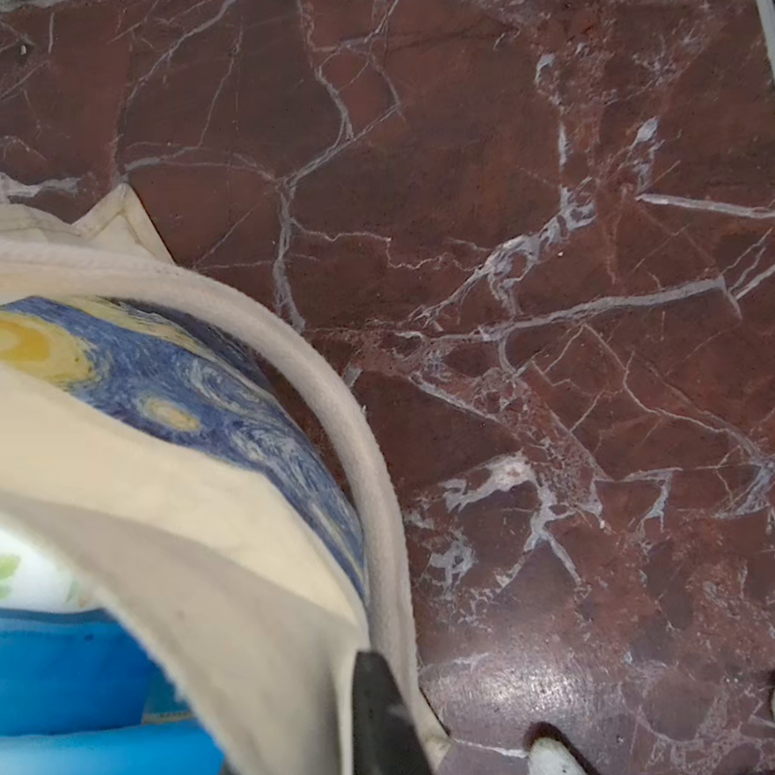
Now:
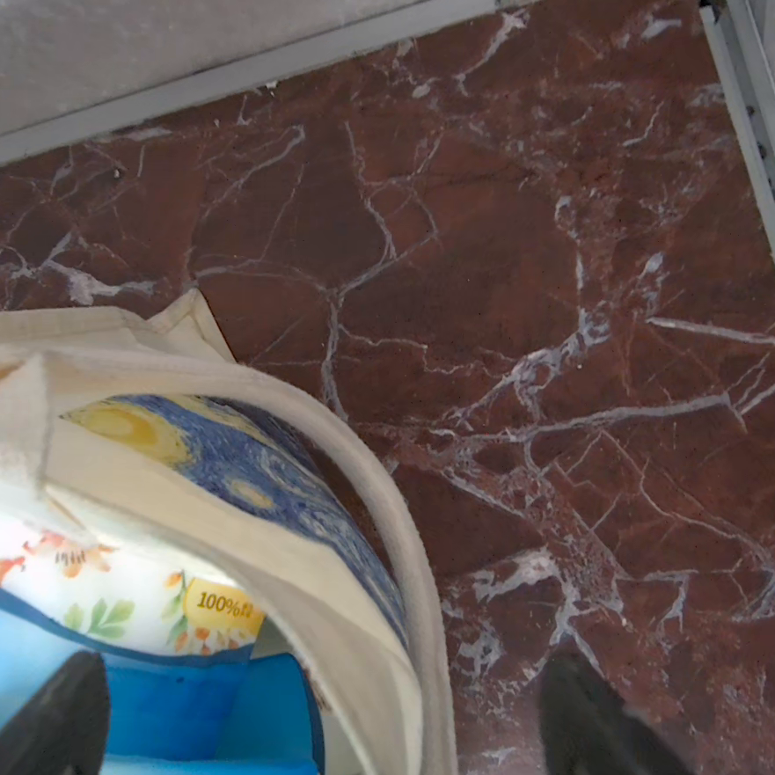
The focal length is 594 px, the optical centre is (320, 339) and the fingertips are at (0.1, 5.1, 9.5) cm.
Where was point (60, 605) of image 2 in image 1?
out of view
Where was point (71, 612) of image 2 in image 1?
out of view
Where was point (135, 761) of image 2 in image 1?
[22, 743]
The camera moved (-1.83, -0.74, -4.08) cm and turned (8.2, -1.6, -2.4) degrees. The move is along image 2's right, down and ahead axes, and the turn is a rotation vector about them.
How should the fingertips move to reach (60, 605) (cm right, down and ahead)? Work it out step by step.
Match in image 1: out of view, so can't triangulate
Depth by eye: about 16.1 cm
Right of the camera: about -7.0 cm
Down from the camera: about 6.7 cm
From the fingertips = (right, down, depth) - fingertips = (-7.0, 6.7, 16.1) - (0.1, 5.1, 9.5) = (-7.1, 1.6, 6.6) cm
Between the fingers? no
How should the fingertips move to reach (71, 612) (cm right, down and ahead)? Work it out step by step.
Match in image 1: out of view, so can't triangulate
Depth by eye: about 16.2 cm
Right of the camera: about -6.8 cm
Down from the camera: about 7.0 cm
From the fingertips = (right, down, depth) - fingertips = (-6.8, 7.0, 16.2) - (0.1, 5.1, 9.5) = (-6.9, 1.9, 6.7) cm
Between the fingers? no
